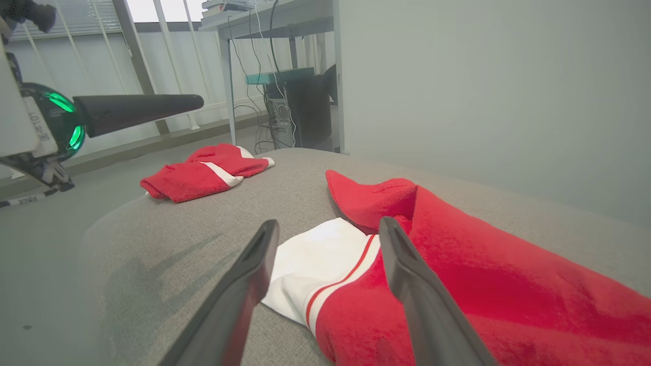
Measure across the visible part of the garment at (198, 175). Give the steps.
True span ≈ 21.1 cm
Edges: (154, 197), (249, 152)
Span in pixels = √((249 - 154)² + (197 - 152)²) = 105 px
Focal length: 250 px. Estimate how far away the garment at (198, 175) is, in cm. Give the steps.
Depth = focal length × true span / span in pixels = 250 × 21.1 / 105 = 50.2 cm
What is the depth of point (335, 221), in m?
0.281
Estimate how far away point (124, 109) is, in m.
0.203
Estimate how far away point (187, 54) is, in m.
2.062
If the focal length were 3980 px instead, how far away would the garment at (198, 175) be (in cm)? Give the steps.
Depth = focal length × true span / span in pixels = 3980 × 21.1 / 105 = 799.8 cm
